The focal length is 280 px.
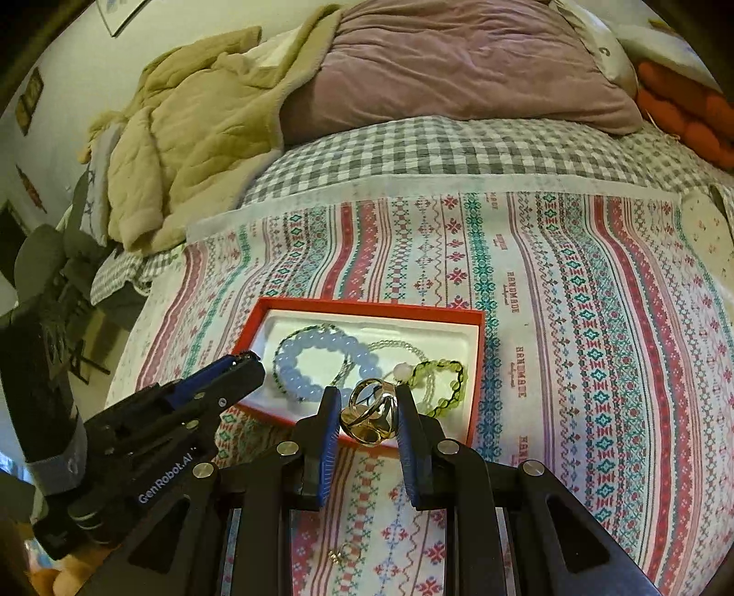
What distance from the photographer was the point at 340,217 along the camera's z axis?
1.101 feet

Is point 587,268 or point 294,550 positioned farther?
point 587,268

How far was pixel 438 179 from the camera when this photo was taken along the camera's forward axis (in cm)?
30.1

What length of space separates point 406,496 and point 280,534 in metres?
0.149

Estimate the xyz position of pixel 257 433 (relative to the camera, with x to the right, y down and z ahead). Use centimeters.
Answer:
(-9.8, 9.9, 22.1)

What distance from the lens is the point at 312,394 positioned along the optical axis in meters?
0.188

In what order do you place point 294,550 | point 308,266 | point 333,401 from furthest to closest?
1. point 308,266
2. point 294,550
3. point 333,401

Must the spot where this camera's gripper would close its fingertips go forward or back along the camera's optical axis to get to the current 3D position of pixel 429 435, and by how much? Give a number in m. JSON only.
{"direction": "back", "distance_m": 0.045}

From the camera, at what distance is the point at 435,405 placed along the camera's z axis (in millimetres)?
167

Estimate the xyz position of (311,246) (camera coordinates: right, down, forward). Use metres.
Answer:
(-0.074, -0.097, 0.353)

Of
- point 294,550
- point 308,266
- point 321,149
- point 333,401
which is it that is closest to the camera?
point 333,401

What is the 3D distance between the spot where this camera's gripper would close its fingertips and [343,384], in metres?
0.064

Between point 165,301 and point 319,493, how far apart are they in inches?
20.49

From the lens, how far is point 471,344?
0.179 metres

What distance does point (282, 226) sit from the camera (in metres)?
0.353

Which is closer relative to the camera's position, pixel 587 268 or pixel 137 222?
pixel 587 268

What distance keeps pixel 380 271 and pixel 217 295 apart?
22.8 centimetres

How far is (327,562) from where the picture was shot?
150 mm

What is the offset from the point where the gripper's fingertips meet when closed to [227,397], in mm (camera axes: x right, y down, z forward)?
(-80, 6, 10)

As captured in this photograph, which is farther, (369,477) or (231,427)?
(231,427)

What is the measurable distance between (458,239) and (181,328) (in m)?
0.385

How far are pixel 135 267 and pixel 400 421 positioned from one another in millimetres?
806

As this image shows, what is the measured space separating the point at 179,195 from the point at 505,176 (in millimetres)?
659

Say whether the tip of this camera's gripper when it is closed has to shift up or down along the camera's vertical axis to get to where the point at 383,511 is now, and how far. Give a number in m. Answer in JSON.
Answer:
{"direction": "down", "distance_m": 0.096}

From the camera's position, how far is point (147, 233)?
1.592 feet

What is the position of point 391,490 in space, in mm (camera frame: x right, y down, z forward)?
(16, 118, 172)

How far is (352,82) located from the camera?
41.8 cm
